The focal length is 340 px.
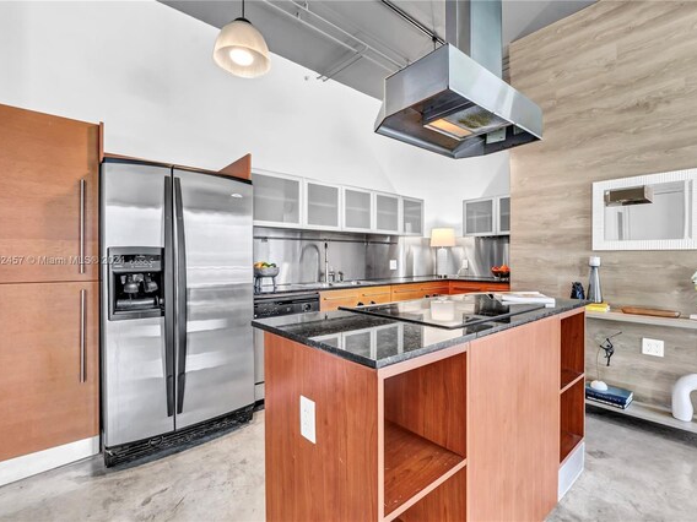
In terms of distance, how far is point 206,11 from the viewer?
119 inches

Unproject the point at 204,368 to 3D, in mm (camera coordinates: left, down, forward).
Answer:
(986, 740, 2385)

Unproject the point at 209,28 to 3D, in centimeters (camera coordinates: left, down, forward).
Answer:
(128, -214, 319)

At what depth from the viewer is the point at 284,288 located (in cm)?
352

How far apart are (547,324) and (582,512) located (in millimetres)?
973

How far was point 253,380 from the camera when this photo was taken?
8.67 feet

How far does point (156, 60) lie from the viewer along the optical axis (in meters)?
2.90

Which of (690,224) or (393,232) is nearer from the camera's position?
(690,224)

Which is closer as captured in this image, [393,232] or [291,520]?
[291,520]

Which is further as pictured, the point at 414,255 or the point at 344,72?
the point at 414,255

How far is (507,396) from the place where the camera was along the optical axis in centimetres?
128

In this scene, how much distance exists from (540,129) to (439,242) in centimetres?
326

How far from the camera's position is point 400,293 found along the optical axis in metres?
3.99

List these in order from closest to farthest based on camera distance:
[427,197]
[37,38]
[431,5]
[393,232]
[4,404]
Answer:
[4,404], [37,38], [431,5], [393,232], [427,197]

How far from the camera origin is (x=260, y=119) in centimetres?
353

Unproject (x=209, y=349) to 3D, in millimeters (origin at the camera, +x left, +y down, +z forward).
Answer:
(964, 621, 2412)

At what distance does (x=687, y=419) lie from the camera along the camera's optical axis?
2.17 metres

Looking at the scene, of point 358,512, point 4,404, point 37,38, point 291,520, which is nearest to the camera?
point 358,512

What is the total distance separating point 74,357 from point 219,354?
32.2 inches

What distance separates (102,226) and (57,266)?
35cm

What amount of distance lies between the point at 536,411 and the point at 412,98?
1431mm

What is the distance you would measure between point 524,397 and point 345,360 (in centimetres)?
90

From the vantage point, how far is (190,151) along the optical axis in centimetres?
309
